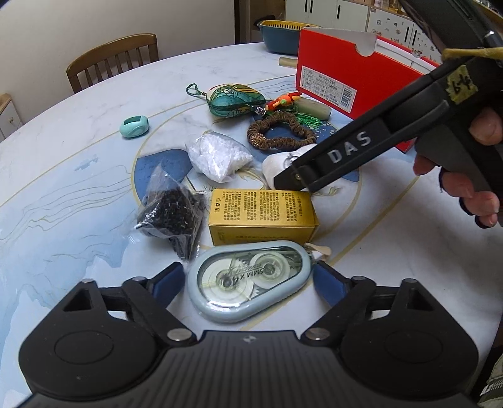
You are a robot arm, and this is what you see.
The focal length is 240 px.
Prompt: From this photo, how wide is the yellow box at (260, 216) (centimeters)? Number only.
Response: 3.7

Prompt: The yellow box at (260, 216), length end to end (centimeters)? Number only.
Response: 7.3

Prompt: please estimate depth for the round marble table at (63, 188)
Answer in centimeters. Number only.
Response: 21.5

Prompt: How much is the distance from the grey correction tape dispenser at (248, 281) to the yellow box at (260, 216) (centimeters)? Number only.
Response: 4.3

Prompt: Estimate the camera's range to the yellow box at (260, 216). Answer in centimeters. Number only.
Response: 15.5

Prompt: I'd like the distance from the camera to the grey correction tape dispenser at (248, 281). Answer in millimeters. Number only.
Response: 142

